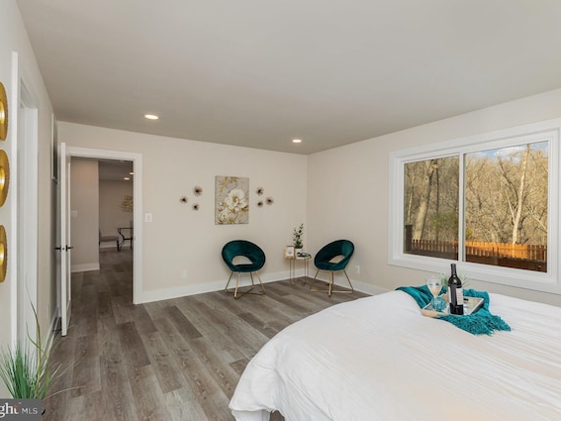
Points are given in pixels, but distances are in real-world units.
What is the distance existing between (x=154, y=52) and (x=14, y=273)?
1631mm

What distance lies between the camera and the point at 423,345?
1236 mm

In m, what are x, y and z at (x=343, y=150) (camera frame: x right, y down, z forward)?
(1.10, -1.04, 4.89)

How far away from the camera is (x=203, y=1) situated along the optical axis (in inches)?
61.6

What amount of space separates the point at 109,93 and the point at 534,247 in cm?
451

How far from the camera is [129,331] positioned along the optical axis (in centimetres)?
317

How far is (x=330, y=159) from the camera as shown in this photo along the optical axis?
5170 mm

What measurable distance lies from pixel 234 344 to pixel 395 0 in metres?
2.96

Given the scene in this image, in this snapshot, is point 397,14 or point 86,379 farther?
point 86,379

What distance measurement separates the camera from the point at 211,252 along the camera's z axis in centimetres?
474

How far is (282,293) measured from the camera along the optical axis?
4532 mm

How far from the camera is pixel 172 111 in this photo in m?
3.28

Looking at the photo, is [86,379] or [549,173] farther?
[549,173]

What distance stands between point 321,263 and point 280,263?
3.72ft

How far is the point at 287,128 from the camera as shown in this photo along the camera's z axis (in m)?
3.89

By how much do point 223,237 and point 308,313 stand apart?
1993 mm

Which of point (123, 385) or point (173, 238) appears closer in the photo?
point (123, 385)

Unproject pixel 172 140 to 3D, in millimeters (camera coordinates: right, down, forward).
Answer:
(-1636, -1071, 4435)

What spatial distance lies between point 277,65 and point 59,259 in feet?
10.1

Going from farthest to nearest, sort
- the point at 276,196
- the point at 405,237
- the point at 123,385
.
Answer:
the point at 276,196
the point at 405,237
the point at 123,385

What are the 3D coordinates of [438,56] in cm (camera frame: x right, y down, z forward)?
(116, -112, 206)

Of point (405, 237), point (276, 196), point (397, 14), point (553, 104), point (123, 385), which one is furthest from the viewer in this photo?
point (276, 196)

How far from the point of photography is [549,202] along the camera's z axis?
270 centimetres
